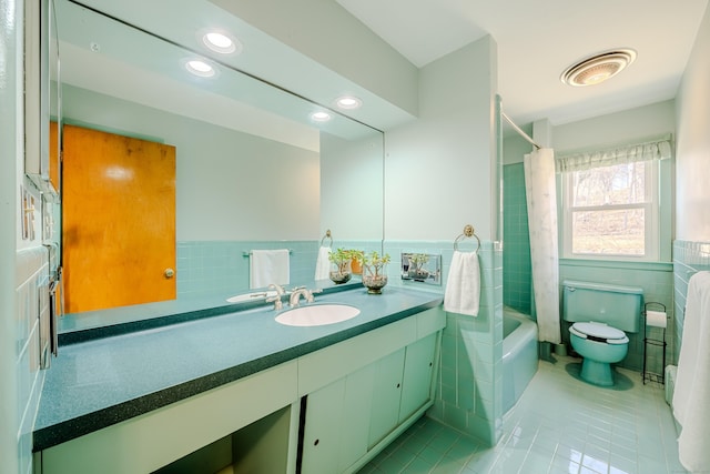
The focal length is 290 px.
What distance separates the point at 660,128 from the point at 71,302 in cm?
396

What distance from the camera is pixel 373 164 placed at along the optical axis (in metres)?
2.19

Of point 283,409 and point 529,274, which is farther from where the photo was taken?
point 529,274

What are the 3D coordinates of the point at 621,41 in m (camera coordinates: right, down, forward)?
(1.55, -1.13, 1.68)

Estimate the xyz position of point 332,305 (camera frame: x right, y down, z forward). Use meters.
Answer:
(-0.13, 0.40, 1.69)

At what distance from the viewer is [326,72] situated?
1427 millimetres

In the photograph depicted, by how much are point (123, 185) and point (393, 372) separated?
1.44 metres

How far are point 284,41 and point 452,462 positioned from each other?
2.20m

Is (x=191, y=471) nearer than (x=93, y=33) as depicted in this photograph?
No

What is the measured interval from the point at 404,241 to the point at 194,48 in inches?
60.5

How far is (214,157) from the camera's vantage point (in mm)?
1279

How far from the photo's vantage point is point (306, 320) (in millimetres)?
1599

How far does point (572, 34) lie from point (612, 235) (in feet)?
6.33

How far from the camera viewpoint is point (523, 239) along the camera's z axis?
3.15 metres

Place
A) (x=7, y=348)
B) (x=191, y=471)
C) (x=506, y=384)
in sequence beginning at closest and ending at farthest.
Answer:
(x=7, y=348)
(x=191, y=471)
(x=506, y=384)

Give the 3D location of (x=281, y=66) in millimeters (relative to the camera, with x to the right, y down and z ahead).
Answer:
(-350, -810, 1373)

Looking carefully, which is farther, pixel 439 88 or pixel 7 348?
pixel 439 88

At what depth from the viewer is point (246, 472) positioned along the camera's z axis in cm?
125

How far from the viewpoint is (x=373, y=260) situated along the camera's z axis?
200 centimetres

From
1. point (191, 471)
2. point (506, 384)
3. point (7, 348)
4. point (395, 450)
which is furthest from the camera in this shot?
point (506, 384)

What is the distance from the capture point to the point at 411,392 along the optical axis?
5.48 ft

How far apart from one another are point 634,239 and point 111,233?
12.1 ft

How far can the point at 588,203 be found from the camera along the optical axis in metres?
2.80
